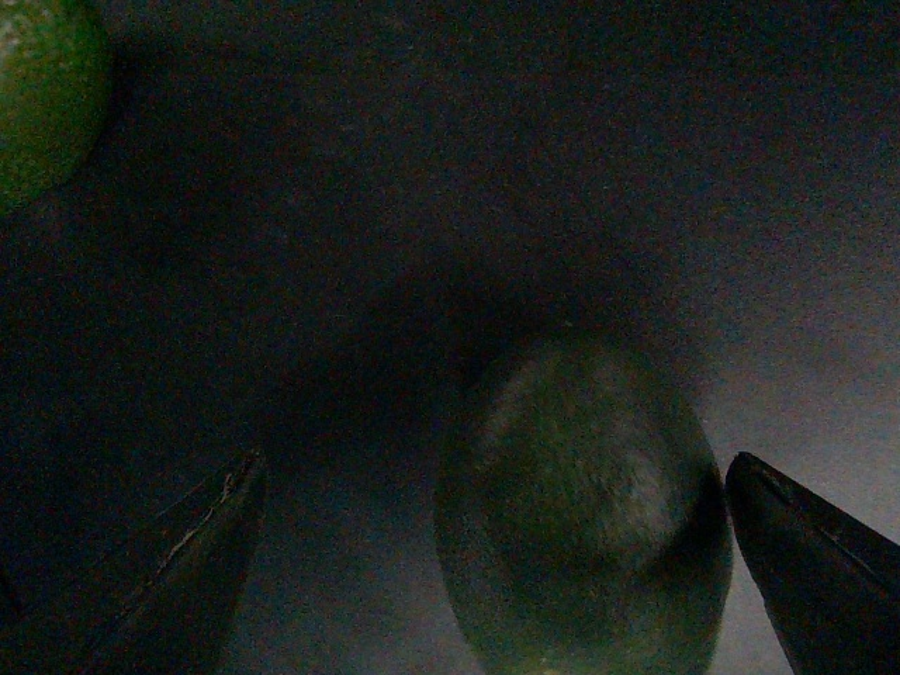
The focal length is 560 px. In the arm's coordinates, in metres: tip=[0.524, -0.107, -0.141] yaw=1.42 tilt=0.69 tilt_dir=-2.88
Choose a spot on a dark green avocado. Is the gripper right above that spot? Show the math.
Dark green avocado: at (584, 508)
Going straight down, the gripper lands at: (494, 469)
Error right in the picture ≈ 0.016 m
Error up in the picture ≈ -0.005 m
Picture right, in the arm's axes = (cos(yaw), sin(yaw)) = (cos(1.42), sin(1.42)) = (0.150, 0.989)
Picture up, in the arm's axes = (-sin(yaw), cos(yaw)) = (-0.989, 0.150)
Move = error right · picture right + error up · picture up = 0.016 · (0.150, 0.989) + (-0.005) · (-0.989, 0.150) = (0.007, 0.015) m
Goal = tip + move = (0.524, -0.107) + (0.007, 0.015) = (0.531, -0.092) m
Distance to move = √(0.007² + 0.015²) = 0.017 m
Lined up (within 0.02 m)? 0.017 < 0.02, so yes
